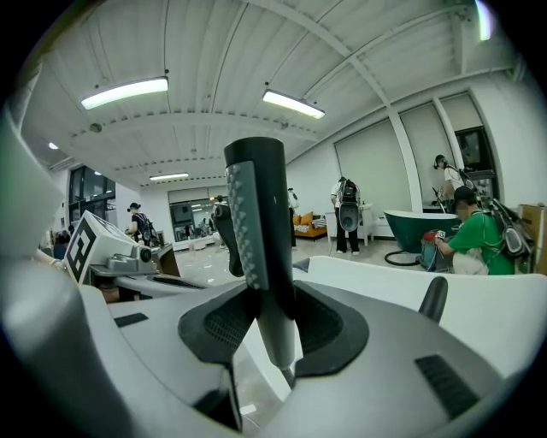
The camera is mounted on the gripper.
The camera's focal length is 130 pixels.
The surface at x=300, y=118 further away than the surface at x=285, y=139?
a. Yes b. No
b. No
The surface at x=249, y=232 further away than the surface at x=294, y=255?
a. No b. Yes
a. No
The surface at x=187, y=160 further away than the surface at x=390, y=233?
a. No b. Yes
b. Yes
